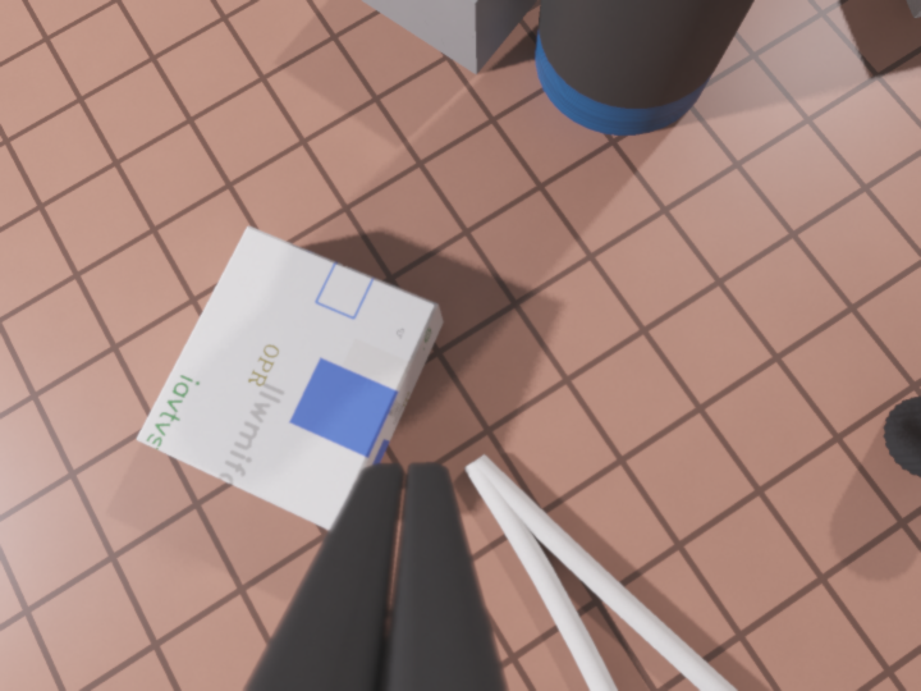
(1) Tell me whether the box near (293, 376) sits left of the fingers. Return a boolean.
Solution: True
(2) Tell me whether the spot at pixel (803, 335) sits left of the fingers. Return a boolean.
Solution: False
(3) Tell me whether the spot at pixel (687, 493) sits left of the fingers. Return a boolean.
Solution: False
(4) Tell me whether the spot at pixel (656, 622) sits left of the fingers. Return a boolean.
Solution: False
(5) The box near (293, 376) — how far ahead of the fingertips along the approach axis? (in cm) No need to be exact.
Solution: 6cm
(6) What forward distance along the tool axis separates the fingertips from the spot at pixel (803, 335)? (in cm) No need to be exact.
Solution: 8cm
